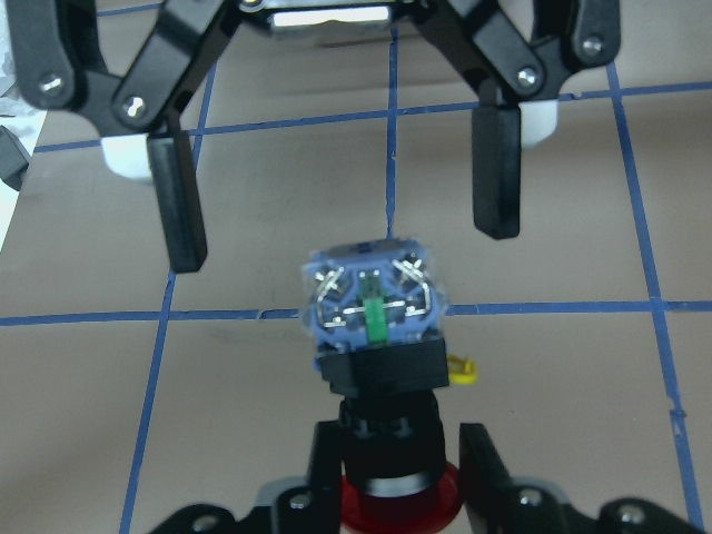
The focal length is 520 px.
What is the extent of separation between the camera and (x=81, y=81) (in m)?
0.124

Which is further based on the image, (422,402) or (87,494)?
(87,494)

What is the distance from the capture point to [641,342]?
449 millimetres

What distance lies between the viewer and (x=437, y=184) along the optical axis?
54.7cm

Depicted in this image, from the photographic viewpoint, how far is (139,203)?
24.15 inches

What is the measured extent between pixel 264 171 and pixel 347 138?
0.103m

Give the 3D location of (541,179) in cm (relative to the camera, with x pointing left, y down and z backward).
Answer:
(-18.6, -9.1, -52.7)

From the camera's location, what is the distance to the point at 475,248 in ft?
1.676

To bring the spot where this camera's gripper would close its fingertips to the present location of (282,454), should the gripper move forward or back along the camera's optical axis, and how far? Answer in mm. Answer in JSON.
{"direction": "forward", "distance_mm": 308}

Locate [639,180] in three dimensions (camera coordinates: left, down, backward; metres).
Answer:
(-0.275, -0.087, -0.506)

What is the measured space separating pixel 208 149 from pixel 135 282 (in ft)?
0.591

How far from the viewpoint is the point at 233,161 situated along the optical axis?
0.610 m

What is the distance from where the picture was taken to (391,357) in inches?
5.47

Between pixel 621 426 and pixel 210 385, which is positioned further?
pixel 210 385

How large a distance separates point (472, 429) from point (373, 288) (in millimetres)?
51

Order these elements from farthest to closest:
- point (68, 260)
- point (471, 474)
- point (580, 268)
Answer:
point (68, 260), point (580, 268), point (471, 474)

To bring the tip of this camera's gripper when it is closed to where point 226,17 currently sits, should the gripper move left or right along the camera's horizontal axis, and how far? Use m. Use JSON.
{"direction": "left", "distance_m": 0.045}

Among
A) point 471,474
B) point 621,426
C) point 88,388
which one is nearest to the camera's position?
point 471,474

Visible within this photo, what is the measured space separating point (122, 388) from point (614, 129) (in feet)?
1.871

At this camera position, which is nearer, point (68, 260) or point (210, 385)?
point (210, 385)

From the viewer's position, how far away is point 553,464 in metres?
0.425

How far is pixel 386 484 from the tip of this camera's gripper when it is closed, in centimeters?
2.2

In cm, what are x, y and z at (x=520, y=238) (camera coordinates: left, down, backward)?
(-15.8, -3.0, -50.7)

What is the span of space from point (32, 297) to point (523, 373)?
53.8 cm

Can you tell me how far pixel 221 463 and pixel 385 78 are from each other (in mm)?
458

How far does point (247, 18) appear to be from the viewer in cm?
12.6

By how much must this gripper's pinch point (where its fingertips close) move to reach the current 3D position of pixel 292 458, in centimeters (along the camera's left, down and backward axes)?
(7.3, 11.4, -30.5)
